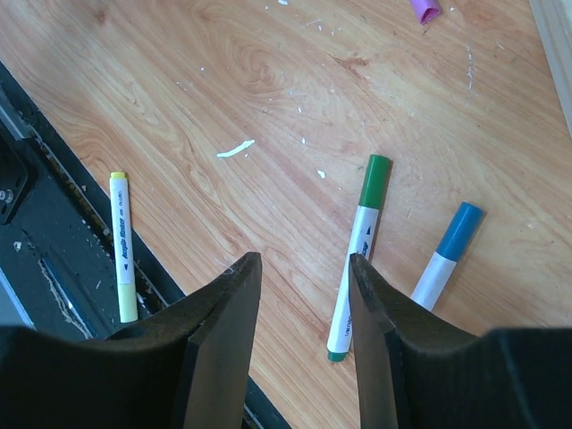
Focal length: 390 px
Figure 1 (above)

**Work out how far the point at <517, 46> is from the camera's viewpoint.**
Depth: 7.4 inches.

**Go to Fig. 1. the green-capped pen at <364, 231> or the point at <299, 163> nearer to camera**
Should be the green-capped pen at <364, 231>.

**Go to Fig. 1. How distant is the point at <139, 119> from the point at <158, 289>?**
My estimate is 5.6 inches.

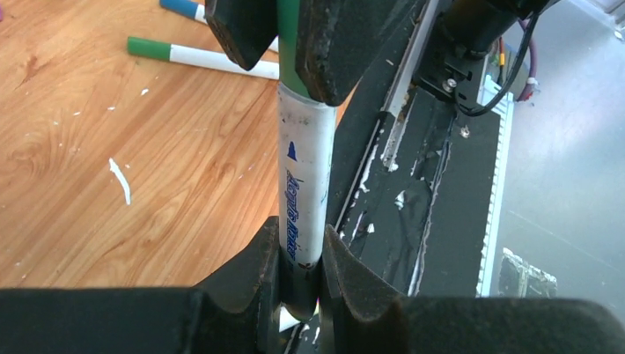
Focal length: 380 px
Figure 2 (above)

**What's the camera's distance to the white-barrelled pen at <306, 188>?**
Somewhere near 3.4 inches.

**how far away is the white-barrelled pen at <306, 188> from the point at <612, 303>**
About 15.2 inches.

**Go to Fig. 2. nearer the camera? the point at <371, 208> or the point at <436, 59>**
The nearer one is the point at <371, 208>.

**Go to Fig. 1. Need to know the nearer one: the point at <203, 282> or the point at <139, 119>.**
The point at <203, 282> is closer.

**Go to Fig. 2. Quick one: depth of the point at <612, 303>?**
The camera is 13.4 inches from the point at <612, 303>.

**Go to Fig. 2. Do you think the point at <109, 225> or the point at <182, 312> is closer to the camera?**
It looks like the point at <182, 312> is nearer.

